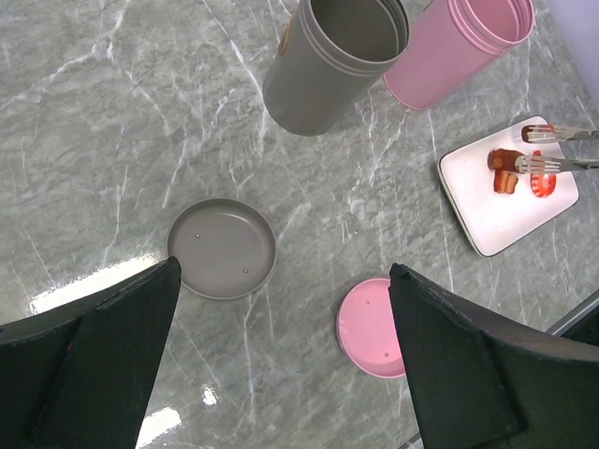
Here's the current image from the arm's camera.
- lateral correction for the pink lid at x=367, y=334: Right.
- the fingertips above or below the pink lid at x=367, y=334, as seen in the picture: Above.
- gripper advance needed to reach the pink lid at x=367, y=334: 4 in.
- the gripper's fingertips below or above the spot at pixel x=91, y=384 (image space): Above.
